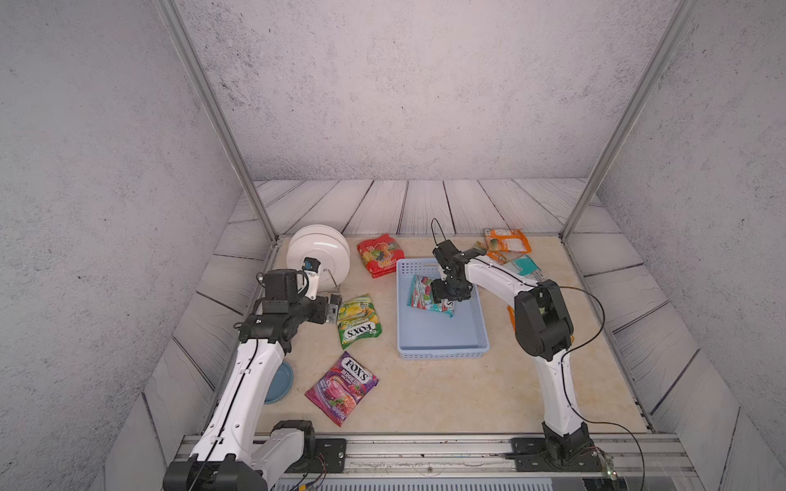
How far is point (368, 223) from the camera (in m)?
1.222
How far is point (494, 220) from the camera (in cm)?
121.4
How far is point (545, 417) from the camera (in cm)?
67.0
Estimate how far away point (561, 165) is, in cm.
103.4
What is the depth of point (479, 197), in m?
1.131
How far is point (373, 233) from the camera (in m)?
1.271
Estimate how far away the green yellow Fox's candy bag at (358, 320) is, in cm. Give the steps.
Edges: (338, 326), (377, 313)
True size ≈ 12.9 cm
Size in the image = sqrt((377 - 338)^2 + (326 - 313)^2) = 41 px
Focal length ≈ 310 px
Distance = focal length * true size / size in the image = 310 * 12.9 / 41 = 97.5 cm
